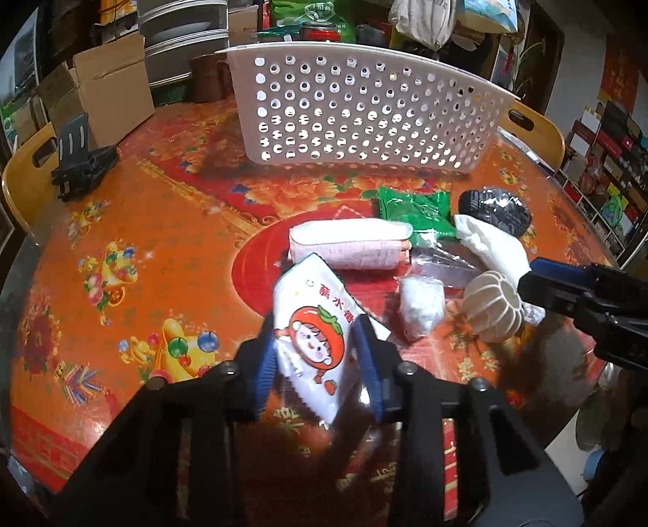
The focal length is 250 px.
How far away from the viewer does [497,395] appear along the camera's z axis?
55mm

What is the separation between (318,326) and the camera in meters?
0.107

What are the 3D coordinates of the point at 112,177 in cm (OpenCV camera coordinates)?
(-27.7, -10.6, 23.9)

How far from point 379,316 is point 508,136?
0.825m

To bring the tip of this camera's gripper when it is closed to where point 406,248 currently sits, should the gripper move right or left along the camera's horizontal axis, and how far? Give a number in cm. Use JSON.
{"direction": "right", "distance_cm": 5.4}

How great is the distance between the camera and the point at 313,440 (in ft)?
0.324

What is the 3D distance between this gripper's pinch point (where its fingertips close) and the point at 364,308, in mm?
34

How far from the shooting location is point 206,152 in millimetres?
265

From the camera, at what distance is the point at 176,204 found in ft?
0.663

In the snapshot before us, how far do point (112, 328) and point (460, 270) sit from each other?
0.786ft

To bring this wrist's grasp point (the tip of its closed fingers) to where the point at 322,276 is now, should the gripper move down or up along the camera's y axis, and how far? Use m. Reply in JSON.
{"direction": "up", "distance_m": 0.024}

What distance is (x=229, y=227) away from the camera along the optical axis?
0.608 ft

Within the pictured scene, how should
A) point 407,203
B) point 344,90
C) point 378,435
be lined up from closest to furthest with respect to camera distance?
1. point 378,435
2. point 344,90
3. point 407,203

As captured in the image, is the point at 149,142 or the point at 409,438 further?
the point at 149,142

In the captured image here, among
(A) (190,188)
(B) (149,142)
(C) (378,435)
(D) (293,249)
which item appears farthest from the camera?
(B) (149,142)

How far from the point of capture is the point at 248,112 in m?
0.179

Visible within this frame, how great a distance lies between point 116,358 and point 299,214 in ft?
0.575

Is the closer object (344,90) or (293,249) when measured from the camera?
(293,249)

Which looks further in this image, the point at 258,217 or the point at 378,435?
the point at 258,217

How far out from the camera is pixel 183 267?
0.159 meters

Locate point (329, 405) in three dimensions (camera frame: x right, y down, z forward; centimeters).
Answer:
(0.5, 6.5, 9.4)

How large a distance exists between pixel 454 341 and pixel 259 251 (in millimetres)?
144

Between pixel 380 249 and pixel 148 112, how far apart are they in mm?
550

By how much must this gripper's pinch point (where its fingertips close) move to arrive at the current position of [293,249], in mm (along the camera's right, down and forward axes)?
(-14, -38, 13)

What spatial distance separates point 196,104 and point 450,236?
53.5cm

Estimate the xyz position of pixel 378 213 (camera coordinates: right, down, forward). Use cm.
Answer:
(5.2, -3.5, 20.4)

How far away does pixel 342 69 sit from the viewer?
150 millimetres
